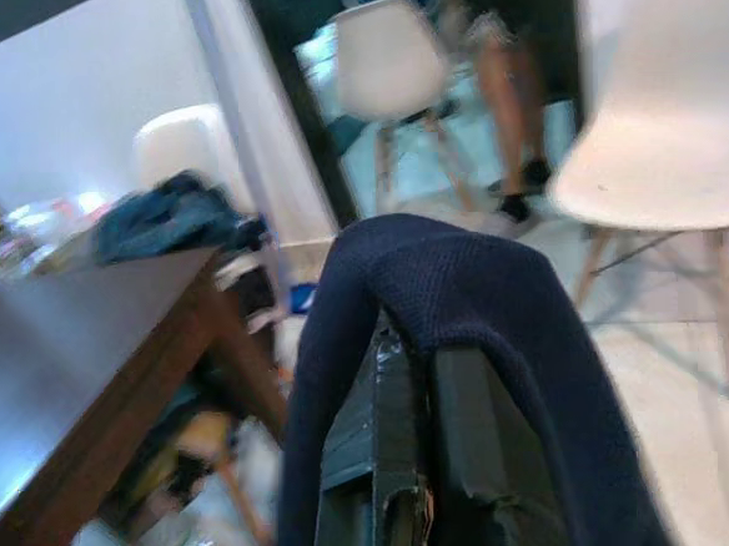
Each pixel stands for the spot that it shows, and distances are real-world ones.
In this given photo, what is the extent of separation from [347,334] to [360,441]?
0.121ft

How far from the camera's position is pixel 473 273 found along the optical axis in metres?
0.092

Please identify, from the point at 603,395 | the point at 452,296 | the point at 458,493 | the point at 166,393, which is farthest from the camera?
the point at 166,393

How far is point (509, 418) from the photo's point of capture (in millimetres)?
74

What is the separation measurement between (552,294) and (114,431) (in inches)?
18.38

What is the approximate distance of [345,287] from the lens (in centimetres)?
10.5

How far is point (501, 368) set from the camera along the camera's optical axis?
0.090 metres

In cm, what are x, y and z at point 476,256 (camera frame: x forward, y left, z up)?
(9.2, -2.0, 0.3)

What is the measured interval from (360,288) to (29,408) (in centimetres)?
50.6

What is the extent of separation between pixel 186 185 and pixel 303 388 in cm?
87.2

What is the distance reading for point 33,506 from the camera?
38.7cm

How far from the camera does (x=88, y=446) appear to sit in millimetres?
437

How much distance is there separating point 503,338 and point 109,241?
914 mm

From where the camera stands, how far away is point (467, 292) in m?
0.091

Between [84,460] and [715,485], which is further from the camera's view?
[715,485]

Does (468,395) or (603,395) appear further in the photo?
(603,395)

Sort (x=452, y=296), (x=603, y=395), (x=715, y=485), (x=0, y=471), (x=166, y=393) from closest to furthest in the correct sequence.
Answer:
(x=452, y=296)
(x=603, y=395)
(x=0, y=471)
(x=166, y=393)
(x=715, y=485)

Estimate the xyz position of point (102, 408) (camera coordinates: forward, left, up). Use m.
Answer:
(0.455, 0.231, -0.120)

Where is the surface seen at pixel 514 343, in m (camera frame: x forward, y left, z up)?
(0.096, -0.028, -0.013)

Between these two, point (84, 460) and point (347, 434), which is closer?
point (347, 434)

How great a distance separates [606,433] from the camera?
0.112m

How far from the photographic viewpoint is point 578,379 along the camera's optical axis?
106mm
